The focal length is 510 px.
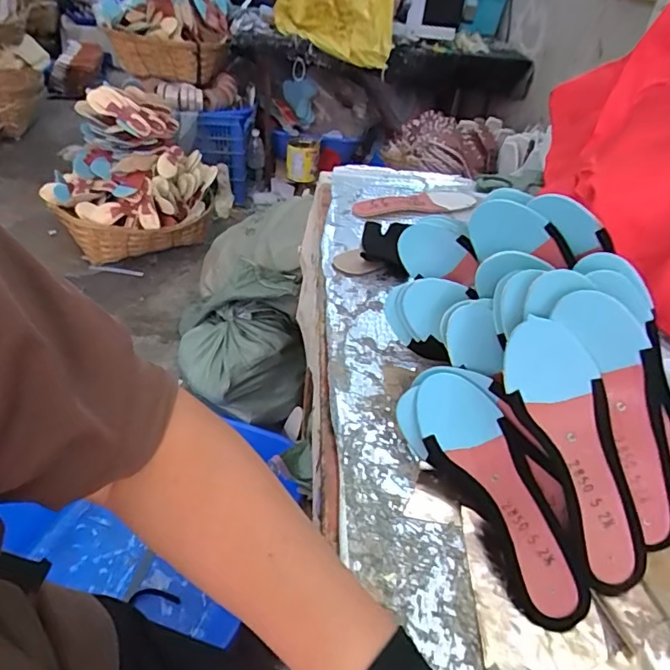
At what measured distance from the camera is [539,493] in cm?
41.6

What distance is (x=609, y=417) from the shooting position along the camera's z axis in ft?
1.325

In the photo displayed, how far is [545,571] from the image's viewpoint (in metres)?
0.372

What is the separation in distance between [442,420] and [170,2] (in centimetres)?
265.7

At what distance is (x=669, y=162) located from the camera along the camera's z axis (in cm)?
67.5

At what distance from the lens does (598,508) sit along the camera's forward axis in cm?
38.4

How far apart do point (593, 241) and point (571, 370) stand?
0.155m

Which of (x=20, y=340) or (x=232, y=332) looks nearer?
(x=20, y=340)

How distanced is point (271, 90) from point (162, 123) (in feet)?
3.043

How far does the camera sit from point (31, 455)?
23.7cm

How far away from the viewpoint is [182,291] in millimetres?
2042

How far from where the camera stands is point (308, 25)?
2134mm

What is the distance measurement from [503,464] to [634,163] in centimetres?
52.7

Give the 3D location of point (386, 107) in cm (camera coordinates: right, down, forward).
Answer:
(23.4, -104.4, 234.6)

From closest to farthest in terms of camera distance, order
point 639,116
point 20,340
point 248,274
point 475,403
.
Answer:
point 20,340, point 475,403, point 639,116, point 248,274

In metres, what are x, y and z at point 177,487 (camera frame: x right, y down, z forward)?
(-0.092, 0.089, 0.298)

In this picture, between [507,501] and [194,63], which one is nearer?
[507,501]

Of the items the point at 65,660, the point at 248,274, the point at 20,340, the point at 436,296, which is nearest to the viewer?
the point at 20,340

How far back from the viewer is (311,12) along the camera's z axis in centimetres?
210.8

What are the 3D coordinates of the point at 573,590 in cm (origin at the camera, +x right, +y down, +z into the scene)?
(16.8, 18.0, 36.0)

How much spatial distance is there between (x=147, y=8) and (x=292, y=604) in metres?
2.765

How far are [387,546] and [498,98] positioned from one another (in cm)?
194.7

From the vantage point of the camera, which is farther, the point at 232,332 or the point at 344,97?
the point at 344,97
